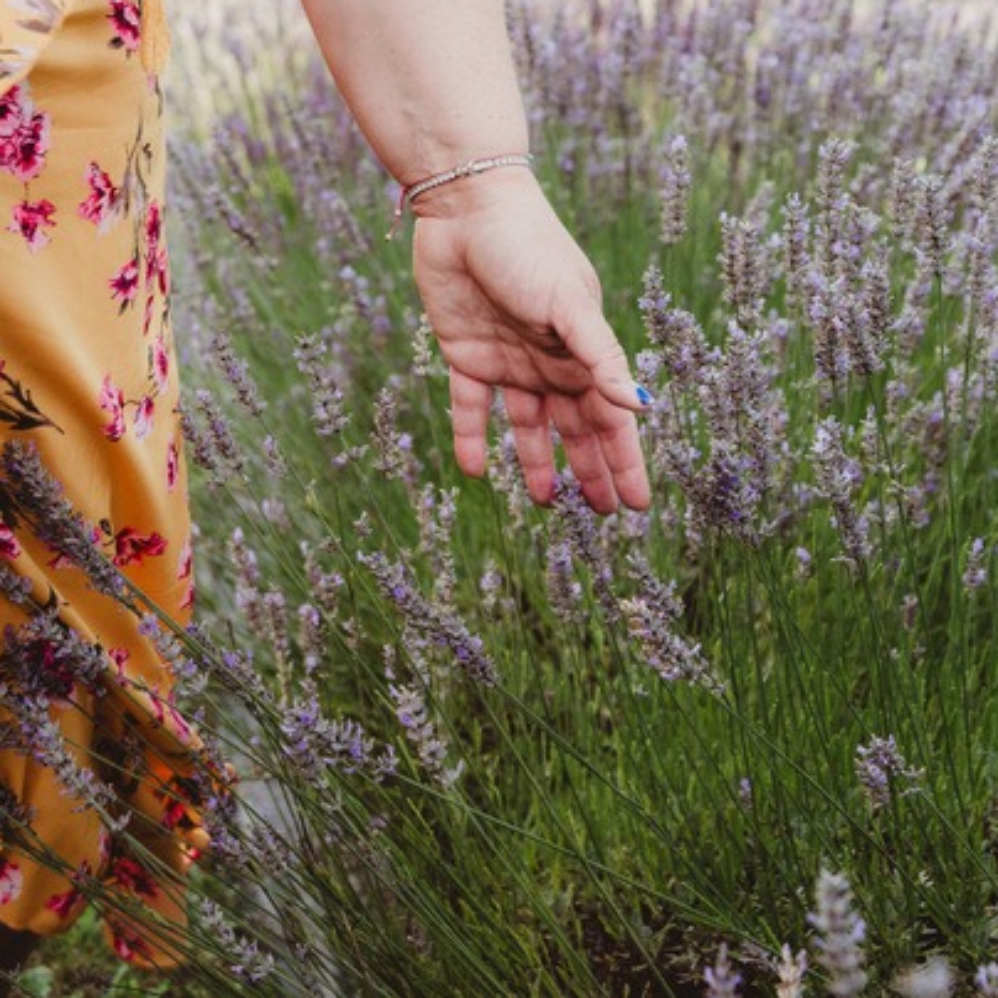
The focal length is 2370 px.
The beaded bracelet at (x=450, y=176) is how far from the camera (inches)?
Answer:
39.3
